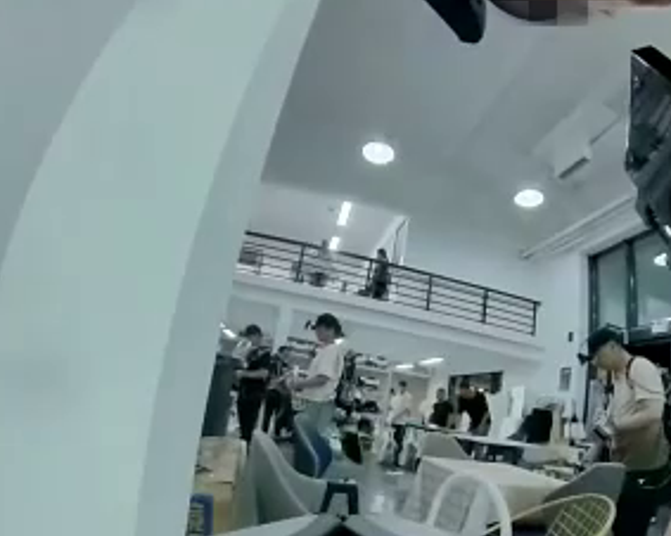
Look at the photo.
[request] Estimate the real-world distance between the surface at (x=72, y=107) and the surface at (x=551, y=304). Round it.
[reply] 7.4 m
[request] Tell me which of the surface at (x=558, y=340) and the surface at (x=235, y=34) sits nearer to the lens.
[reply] the surface at (x=235, y=34)
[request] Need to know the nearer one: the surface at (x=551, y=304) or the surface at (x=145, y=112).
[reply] the surface at (x=145, y=112)
